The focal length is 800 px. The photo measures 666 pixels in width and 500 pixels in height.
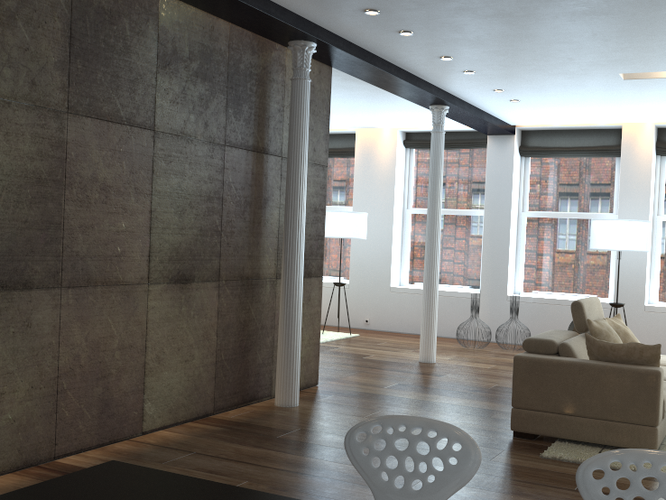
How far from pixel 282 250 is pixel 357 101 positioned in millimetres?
3428

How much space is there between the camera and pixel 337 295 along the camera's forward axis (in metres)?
12.3

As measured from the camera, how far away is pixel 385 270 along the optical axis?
11.9m

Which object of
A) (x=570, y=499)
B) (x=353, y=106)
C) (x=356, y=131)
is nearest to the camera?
(x=570, y=499)

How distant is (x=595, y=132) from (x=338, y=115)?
3.48 metres

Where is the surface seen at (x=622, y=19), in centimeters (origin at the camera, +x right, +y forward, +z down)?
(204, 556, -163)

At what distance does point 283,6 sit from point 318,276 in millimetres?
2487

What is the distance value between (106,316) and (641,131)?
25.0 ft

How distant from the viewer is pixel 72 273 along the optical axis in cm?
478

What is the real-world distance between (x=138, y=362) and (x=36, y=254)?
1.09 m

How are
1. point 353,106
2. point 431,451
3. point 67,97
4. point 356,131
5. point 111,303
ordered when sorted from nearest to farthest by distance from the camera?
1. point 431,451
2. point 67,97
3. point 111,303
4. point 353,106
5. point 356,131

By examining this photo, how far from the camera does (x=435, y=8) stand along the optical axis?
5.59 meters

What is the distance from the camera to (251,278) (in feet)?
20.8

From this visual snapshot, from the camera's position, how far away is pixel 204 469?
4624 mm

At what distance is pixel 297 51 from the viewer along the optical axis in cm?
636

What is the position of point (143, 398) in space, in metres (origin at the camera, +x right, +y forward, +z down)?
(-1.24, 5.35, 0.98)

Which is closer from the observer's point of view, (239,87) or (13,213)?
(13,213)

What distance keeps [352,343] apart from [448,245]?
2.36m

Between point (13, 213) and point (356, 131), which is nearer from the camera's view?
point (13, 213)

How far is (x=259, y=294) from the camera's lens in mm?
6460

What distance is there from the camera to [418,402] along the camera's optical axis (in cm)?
675

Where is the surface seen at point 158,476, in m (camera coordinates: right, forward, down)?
(-0.44, 2.07, 0.58)
